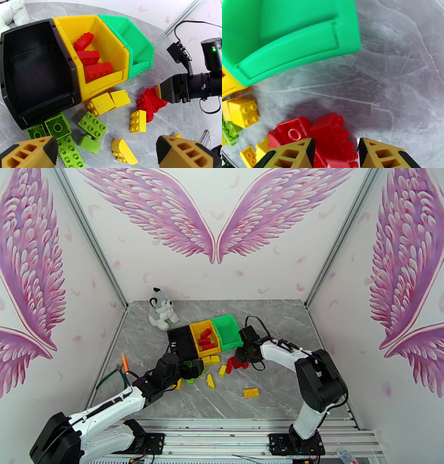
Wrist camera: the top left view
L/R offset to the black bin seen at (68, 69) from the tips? 6 cm to the left
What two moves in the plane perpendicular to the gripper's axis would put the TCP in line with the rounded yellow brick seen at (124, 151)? 3 cm to the right, 11 cm down
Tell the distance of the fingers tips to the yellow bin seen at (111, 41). Roughly 22 cm
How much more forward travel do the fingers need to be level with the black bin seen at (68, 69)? Roughly 11 cm
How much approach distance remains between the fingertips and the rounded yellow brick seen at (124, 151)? Roughly 5 cm
